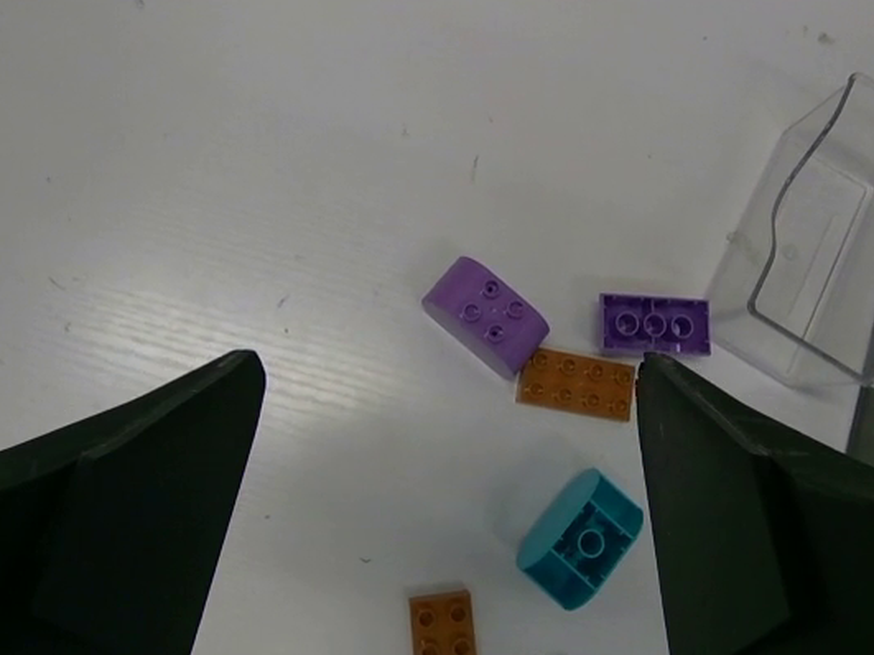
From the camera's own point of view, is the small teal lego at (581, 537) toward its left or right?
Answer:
right
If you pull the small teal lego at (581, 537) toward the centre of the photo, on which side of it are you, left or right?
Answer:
left
